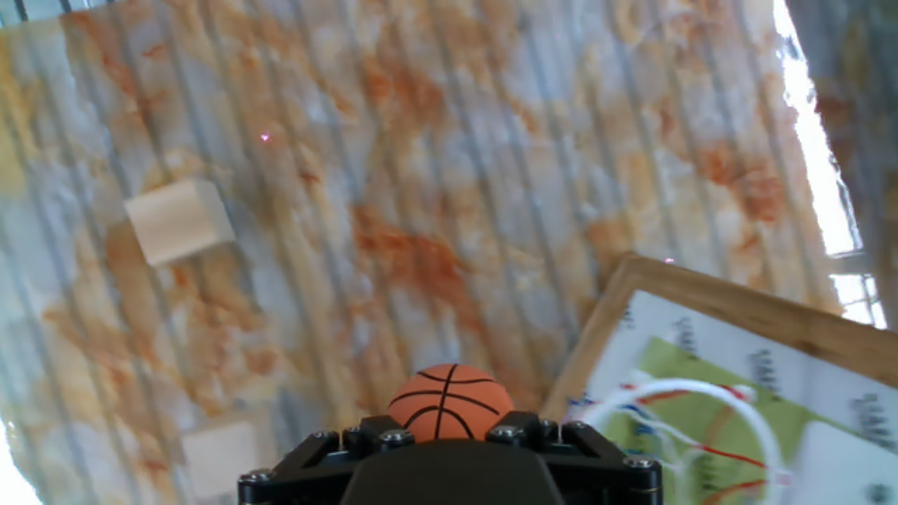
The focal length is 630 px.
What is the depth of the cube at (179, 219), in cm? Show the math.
Real size ≈ 6.1 cm
Opposite edges: (167, 185), (192, 254)
Size in the image = √((192 − 167)² + (254 − 185)²) = 73 px
Distance from the camera = focal length × real size / size in the image = 630 × 6.1 / 73 = 52.6 cm
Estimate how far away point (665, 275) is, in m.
0.557
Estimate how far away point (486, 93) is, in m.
0.602
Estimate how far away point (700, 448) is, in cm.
45.2
